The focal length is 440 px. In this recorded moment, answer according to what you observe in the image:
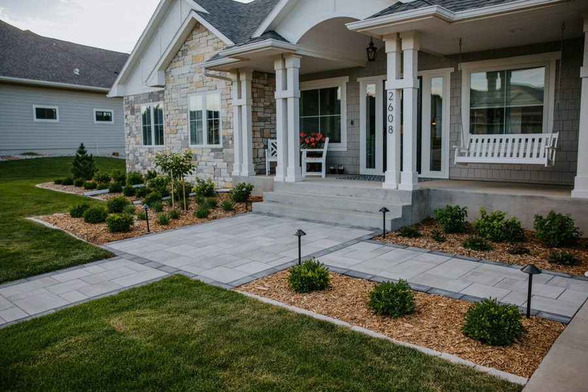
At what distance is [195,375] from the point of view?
2.76m

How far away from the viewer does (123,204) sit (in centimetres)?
854

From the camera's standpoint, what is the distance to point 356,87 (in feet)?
33.8

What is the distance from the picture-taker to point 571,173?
7.49m

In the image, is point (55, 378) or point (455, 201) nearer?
point (55, 378)

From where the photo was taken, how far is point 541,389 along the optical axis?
2533mm

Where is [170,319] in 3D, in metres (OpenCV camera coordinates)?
(-1.02, 1.02, 3.61)

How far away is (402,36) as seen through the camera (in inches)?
269

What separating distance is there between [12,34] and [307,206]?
66.1 feet

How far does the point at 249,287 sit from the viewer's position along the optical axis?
174 inches

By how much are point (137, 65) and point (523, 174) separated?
460 inches

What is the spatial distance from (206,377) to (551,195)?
5641 millimetres

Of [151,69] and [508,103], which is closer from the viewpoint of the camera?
[508,103]

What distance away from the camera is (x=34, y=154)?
63.7ft

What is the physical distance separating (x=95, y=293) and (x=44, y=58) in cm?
2036

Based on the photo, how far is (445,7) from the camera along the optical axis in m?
6.63

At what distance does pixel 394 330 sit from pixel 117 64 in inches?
971

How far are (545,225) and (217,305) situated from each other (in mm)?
4312

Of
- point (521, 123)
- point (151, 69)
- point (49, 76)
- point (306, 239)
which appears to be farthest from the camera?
point (49, 76)

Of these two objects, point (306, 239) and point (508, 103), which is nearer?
point (306, 239)

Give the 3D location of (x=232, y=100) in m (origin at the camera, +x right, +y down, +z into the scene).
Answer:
(-1.51, -2.32, 10.67)

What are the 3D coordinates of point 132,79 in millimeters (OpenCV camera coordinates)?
(-5268, -3815, 14281)

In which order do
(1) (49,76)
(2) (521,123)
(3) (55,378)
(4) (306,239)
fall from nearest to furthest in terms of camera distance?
1. (3) (55,378)
2. (4) (306,239)
3. (2) (521,123)
4. (1) (49,76)
